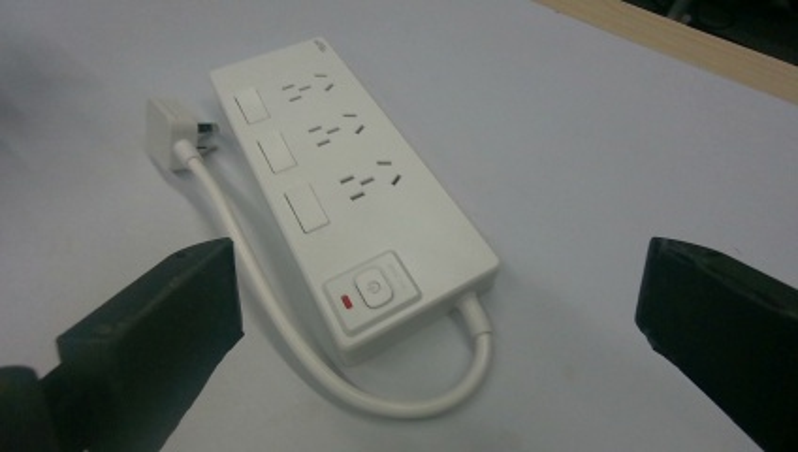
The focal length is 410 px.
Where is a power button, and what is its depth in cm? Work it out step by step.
Location: (373, 285)
Opposite edges: (365, 270), (382, 304)
Size in the image = sqrt((382 - 365)^2 + (304 - 270)^2) = 38 px
Real size ≈ 1.8 cm
Depth = focal length * real size / size in the image = 410 * 1.8 / 38 = 19.4 cm
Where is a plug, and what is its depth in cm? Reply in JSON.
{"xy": [174, 125], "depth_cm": 22.9}
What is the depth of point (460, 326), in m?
0.204
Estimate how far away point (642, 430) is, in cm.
17.9
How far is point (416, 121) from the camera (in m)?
0.282
